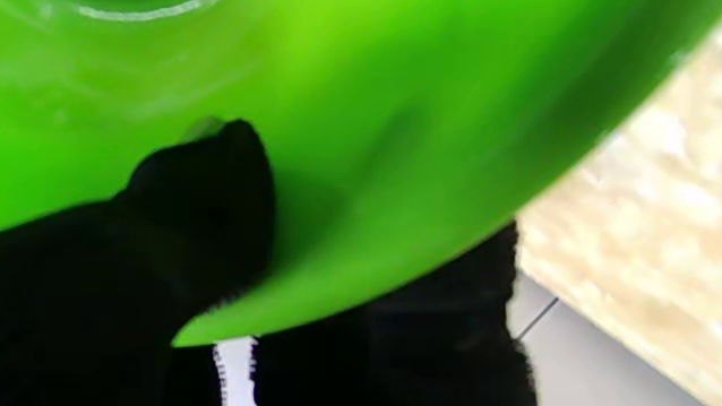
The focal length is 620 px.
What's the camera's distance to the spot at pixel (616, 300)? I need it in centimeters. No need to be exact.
50 cm
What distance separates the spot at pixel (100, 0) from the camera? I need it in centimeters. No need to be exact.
15 cm
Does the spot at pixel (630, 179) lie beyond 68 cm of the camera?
no
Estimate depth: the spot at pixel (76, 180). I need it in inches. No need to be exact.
5 in
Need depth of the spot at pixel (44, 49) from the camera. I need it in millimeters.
142 mm
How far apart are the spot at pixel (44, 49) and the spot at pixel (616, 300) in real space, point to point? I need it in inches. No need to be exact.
18 in
